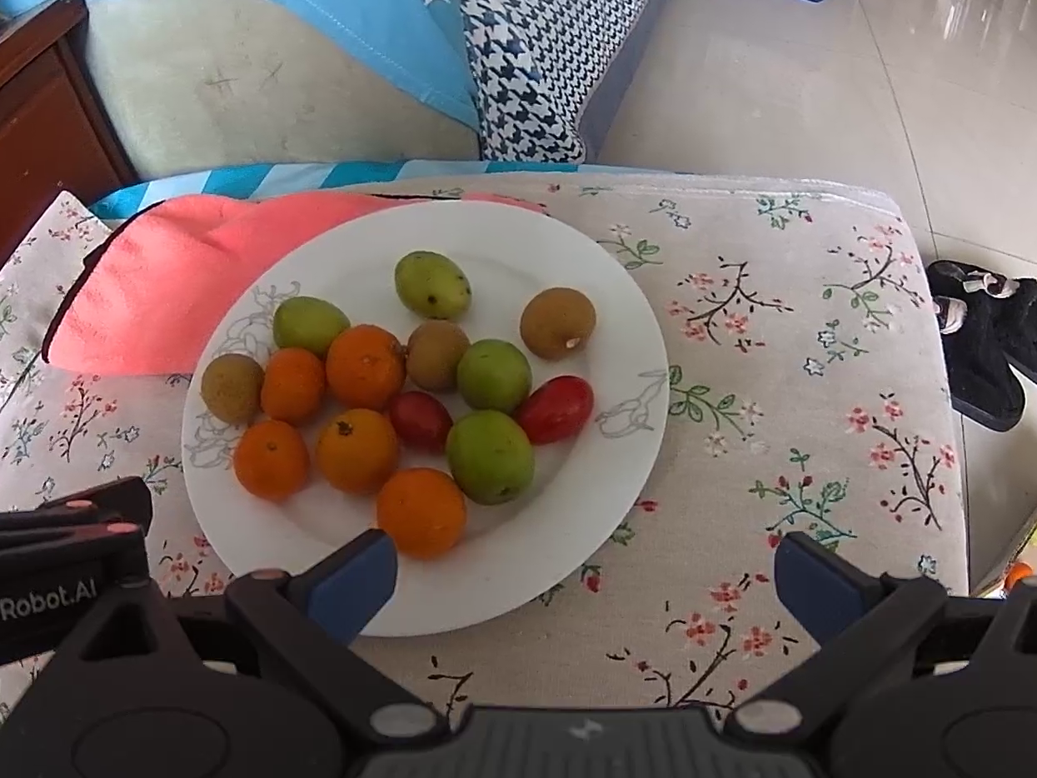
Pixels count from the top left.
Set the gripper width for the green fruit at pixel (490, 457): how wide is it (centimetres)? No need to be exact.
3 cm
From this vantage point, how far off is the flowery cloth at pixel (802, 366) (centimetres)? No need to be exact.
26 cm
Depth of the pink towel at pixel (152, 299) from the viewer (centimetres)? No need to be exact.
27 cm
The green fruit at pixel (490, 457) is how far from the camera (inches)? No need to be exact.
8 in
